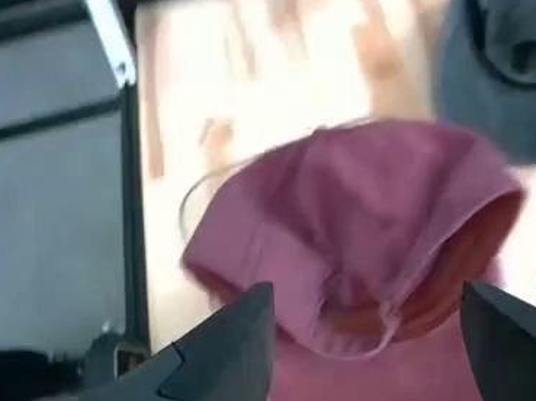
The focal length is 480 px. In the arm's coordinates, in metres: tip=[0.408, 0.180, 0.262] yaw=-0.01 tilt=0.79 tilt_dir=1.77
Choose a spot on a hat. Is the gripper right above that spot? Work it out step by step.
Hat: pixel (363, 243)
Spot straight below the gripper: (414, 389)
Error right in the image: about -0.024 m
Error up in the image: about 0.084 m
Image right, in the arm's axes = (cos(yaw), sin(yaw)) = (cos(-0.01), sin(-0.01)) = (1.000, -0.010)
Image up, in the arm's axes = (-sin(yaw), cos(yaw)) = (0.010, 1.000)
Move = error right * image right + error up * image up = -0.024 * (1.000, -0.010) + 0.084 * (0.010, 1.000) = (-0.023, 0.084) m
Goal = tip + move = (0.408, 0.180) + (-0.023, 0.084) = (0.385, 0.264) m
Distance to move = sqrt((-0.023)^2 + 0.084^2) = 0.087 m
Lined up (within 0.02 m)? 0.087 >= 0.02, so no
